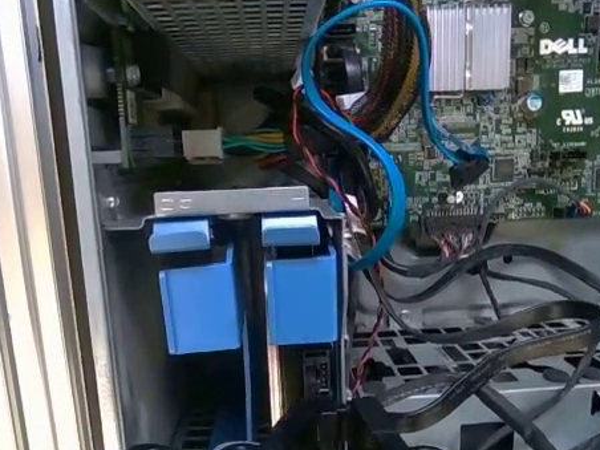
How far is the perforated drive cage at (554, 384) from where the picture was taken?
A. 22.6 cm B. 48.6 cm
A
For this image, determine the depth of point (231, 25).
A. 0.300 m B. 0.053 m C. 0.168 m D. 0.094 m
C
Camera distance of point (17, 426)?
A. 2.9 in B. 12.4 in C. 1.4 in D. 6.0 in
B
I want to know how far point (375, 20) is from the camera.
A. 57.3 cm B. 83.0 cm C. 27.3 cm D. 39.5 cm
C
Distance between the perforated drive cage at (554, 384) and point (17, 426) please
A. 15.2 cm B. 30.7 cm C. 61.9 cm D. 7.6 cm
B
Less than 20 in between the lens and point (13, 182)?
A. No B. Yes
B
